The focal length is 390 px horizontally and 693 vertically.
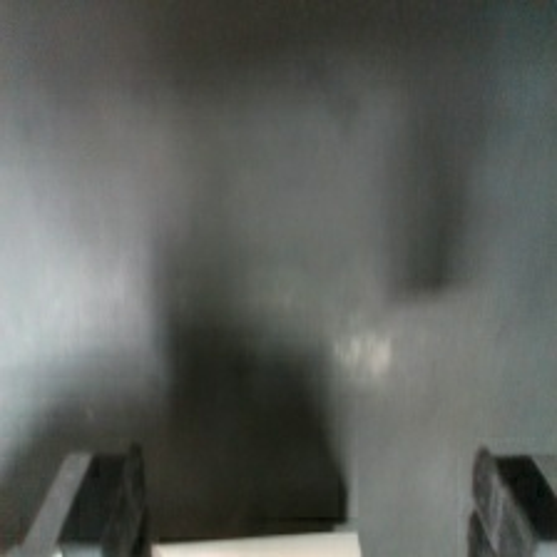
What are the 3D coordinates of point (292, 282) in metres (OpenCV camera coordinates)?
(0.002, 0.001, 0.097)

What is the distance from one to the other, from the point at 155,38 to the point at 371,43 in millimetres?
45

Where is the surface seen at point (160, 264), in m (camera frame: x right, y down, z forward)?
(-0.029, -0.001, 0.093)

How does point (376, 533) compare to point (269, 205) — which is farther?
point (376, 533)

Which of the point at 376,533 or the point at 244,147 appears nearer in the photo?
the point at 244,147

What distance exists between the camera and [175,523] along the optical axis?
0.114 m

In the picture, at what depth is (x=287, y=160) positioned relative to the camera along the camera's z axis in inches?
3.49

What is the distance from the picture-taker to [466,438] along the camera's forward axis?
0.374ft

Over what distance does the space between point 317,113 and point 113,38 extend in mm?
43

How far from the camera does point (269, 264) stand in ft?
0.312

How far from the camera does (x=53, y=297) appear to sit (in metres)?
0.093

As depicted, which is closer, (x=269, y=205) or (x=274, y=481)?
(x=269, y=205)

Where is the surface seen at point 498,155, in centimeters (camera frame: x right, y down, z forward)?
(5.0, -1.6, 9.2)

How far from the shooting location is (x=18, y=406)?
10.0 cm

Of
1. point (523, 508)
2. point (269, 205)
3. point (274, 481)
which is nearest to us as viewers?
point (523, 508)

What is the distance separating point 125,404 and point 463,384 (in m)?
0.091

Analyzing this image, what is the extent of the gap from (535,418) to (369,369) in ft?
0.170

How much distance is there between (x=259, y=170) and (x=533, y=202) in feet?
0.219

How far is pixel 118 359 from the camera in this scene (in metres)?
0.099

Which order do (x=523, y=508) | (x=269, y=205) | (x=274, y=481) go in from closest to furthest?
(x=523, y=508) < (x=269, y=205) < (x=274, y=481)

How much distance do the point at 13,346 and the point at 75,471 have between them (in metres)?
0.034

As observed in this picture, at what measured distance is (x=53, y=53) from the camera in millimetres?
79

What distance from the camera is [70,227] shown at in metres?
0.089
